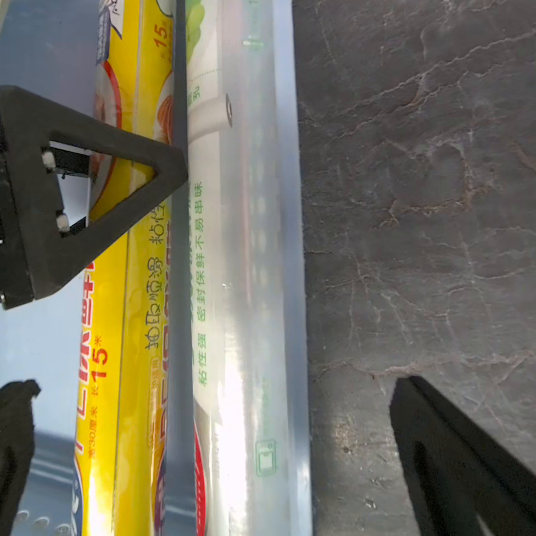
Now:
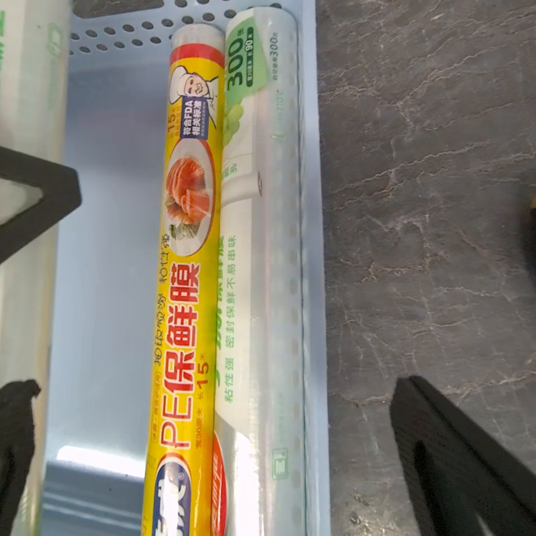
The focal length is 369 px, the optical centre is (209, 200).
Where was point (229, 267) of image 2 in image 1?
[197, 222]
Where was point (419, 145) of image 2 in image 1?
[461, 34]
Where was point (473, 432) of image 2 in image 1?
on the gripper
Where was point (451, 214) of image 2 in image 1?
[505, 128]
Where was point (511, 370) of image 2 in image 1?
out of view
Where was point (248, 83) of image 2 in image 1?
out of view
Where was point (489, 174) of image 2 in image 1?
out of view
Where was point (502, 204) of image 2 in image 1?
out of view
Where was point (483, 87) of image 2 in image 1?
out of view
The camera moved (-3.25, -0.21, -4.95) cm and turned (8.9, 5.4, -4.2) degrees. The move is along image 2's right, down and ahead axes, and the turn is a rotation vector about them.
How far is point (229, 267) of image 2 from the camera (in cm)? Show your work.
In image 1: (197, 222)
Lens distortion: small
Without the rotation = (197, 222) rotated by (-8.9, -5.4, 4.2) degrees = (158, 279)
Disparity in x = 158 − 229 = -71 px
Pixels from centre = 158 − 209 = -51 px
Depth = (focal length × move right − pixels from centre × move ahead) ÷ disparity = (369 × (-3.25) − (-51) × (-4.95)) ÷ (-71) = (-1199.25 − 252.45) ÷ (-71) = -1451.7 ÷ (-71) = 20.4 cm
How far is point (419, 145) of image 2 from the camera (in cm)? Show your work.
In image 1: (461, 34)
Lens distortion: small, but non-square pixels can throw off triangulation
Depth by eye ≈ 23.8 cm
